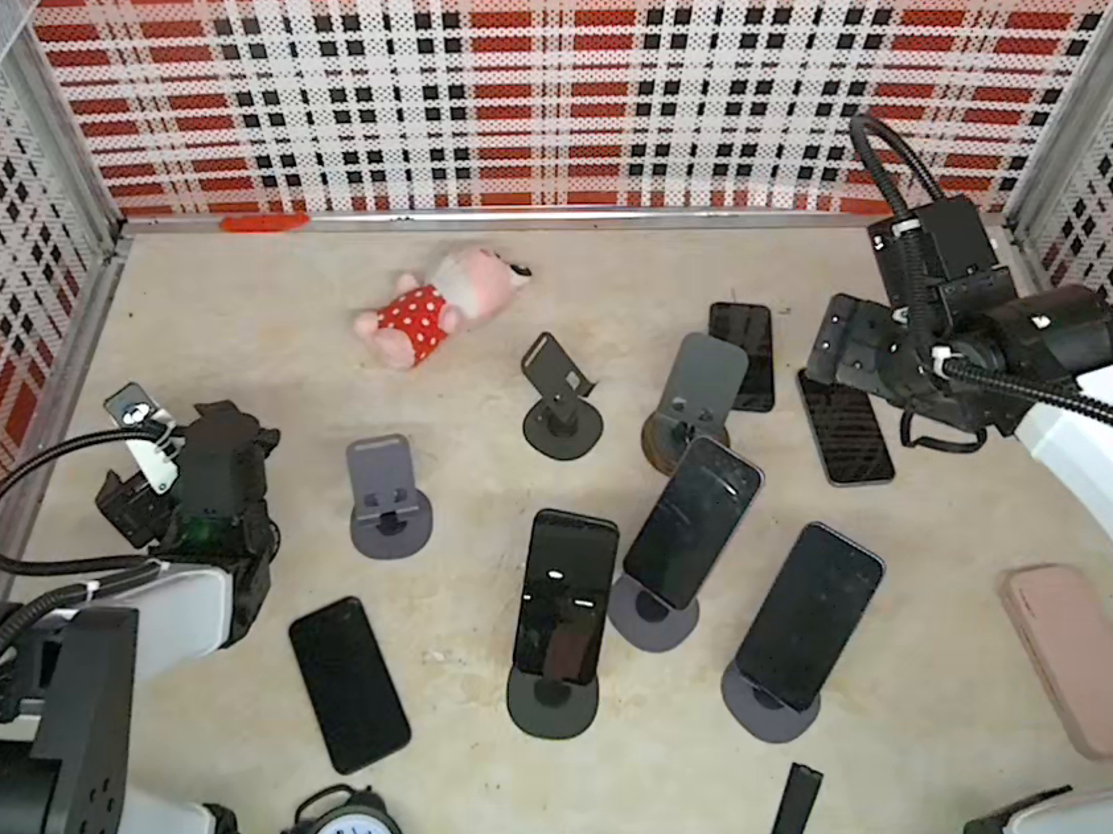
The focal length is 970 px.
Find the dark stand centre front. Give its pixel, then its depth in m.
(542, 706), 0.854 m
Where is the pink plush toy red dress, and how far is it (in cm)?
(473, 286), 108.1 cm
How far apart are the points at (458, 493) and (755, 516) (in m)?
0.315
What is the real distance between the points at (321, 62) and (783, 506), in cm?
70.4
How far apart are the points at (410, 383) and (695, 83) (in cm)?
48.7
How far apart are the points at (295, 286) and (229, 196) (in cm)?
18.0
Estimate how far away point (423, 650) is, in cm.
88.7
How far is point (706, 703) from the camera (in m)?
0.859
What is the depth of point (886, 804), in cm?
81.6
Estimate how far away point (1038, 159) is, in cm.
119.3
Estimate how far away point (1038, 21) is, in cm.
106.1
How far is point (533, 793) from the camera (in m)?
0.817
